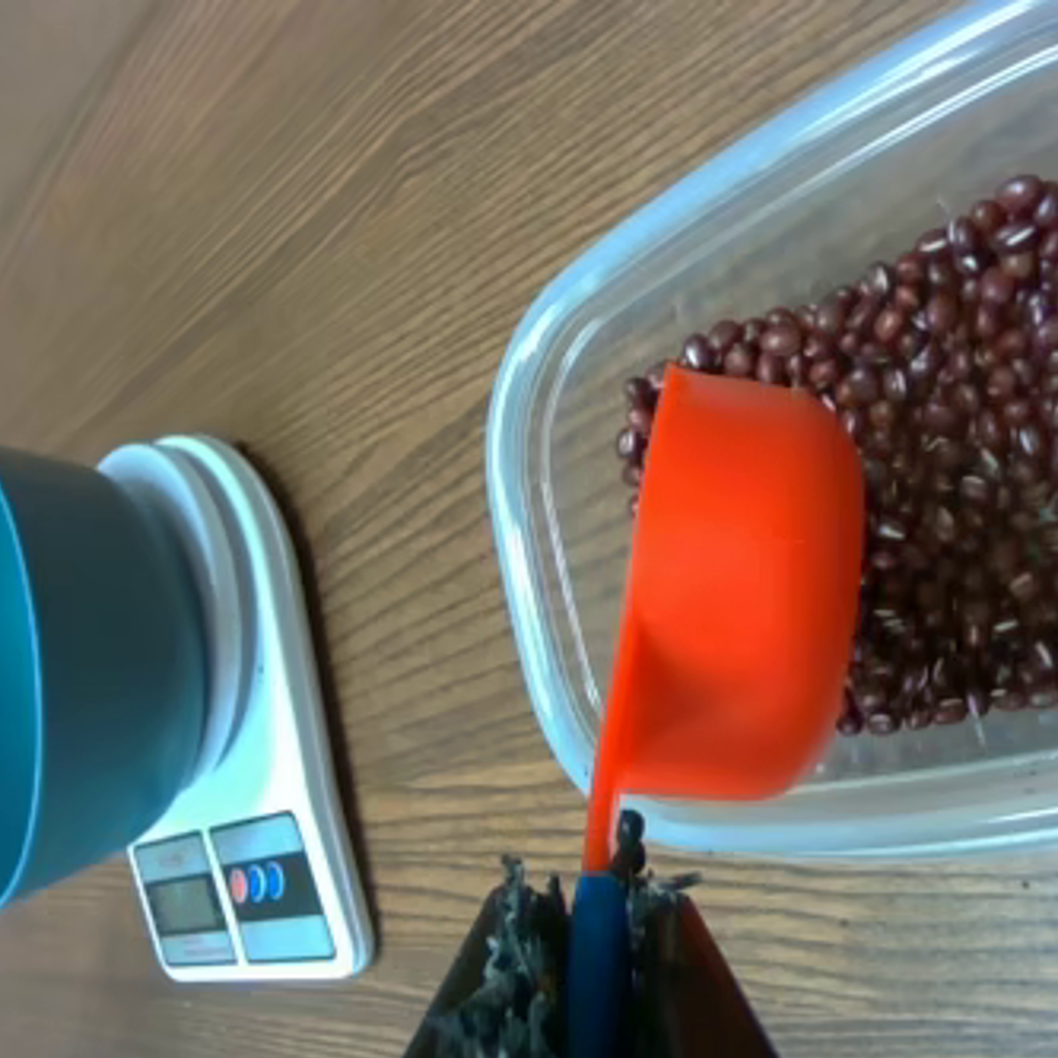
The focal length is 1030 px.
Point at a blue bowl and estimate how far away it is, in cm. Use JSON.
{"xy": [49, 678], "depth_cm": 30.5}
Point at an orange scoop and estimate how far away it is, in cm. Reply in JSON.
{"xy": [748, 535], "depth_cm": 13.5}
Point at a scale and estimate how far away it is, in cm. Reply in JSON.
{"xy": [239, 862], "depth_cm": 39.7}
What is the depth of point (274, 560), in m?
0.380
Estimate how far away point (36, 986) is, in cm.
59.6
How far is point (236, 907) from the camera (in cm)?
40.4
